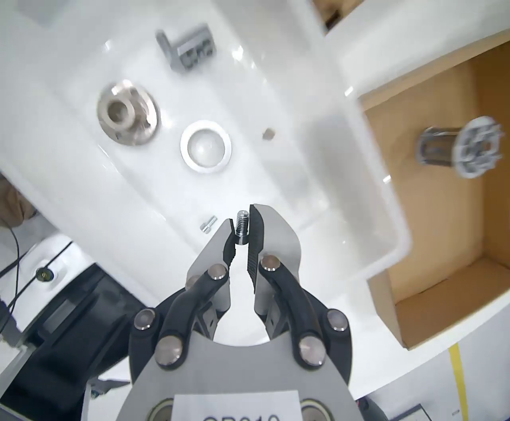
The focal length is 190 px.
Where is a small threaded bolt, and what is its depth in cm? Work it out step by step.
Position in the image: (241, 228)
Opposite edges: (240, 244), (243, 210)
Span in the image = √((243 − 240)² + (244 − 210)²) = 34 px
Real span ≈ 2.0 cm
Distance from the camera = focal length × real span / span in the image = 190 × 2.0 / 34 = 11.2 cm
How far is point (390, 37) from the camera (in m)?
0.18
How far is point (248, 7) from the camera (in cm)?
15.2
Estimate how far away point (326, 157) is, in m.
0.20
